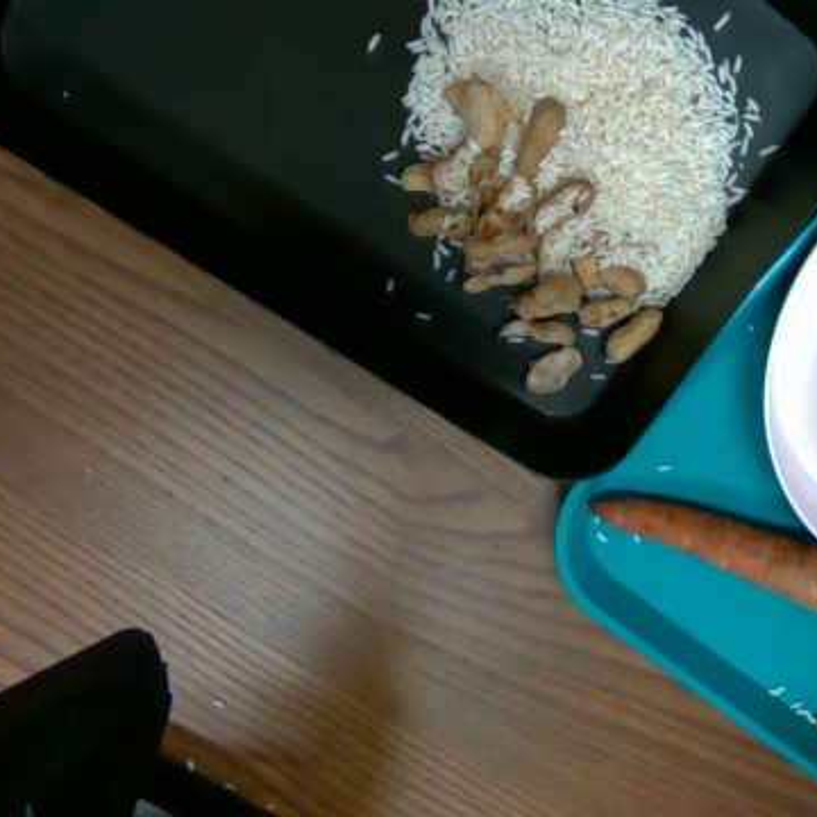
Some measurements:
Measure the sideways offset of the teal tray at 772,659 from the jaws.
right by 116 millimetres

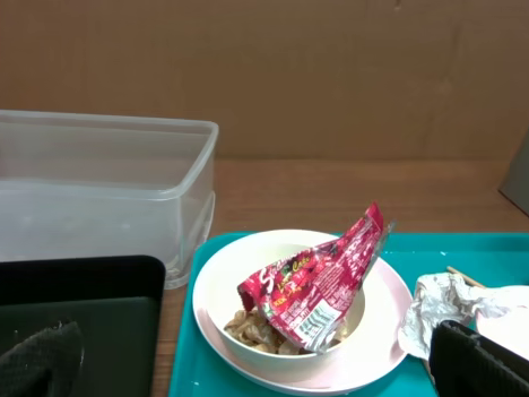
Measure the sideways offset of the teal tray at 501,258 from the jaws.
right by 264 millimetres

